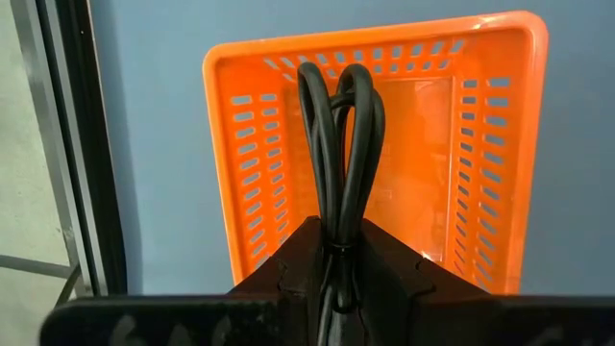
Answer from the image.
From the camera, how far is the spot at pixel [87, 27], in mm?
That's 172 millimetres.
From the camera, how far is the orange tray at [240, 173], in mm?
That's 131 millimetres.
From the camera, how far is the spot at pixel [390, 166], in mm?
That's 162 millimetres.
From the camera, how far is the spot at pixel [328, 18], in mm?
That's 149 millimetres.
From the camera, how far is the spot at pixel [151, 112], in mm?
That's 182 millimetres.
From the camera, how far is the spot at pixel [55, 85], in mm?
That's 175 millimetres.
